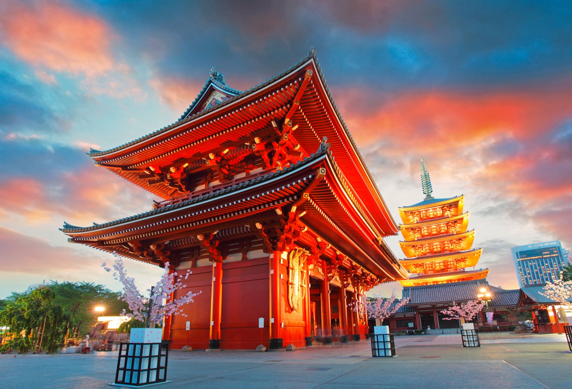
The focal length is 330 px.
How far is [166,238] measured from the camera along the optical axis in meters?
18.0

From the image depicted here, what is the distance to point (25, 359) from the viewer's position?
14.7 m

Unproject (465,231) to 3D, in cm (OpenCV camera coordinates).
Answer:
(2974, 608, 5450)

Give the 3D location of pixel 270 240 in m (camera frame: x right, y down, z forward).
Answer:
(-0.74, 2.19, 15.70)

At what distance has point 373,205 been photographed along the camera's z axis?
26.4 meters

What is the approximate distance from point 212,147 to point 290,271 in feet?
26.6

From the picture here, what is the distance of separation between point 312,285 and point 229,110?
47.8 ft

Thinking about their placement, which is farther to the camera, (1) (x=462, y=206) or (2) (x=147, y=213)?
(1) (x=462, y=206)

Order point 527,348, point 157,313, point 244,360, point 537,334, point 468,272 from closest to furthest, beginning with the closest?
point 157,313
point 244,360
point 527,348
point 537,334
point 468,272

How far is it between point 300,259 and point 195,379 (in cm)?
1085

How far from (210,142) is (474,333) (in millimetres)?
16288

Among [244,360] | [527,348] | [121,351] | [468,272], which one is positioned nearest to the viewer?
[121,351]

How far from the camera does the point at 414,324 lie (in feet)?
165

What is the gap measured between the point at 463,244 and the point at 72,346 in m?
54.2

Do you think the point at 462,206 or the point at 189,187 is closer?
the point at 189,187

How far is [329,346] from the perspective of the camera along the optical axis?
18141 mm

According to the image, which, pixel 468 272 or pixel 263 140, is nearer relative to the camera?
pixel 263 140

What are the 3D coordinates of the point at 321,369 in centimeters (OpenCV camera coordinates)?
(89, 434, 816)

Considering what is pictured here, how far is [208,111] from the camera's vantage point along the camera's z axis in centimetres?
1645

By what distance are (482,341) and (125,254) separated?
2397cm

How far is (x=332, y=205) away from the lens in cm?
1488

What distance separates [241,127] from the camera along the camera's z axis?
16922mm

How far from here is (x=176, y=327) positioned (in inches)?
707
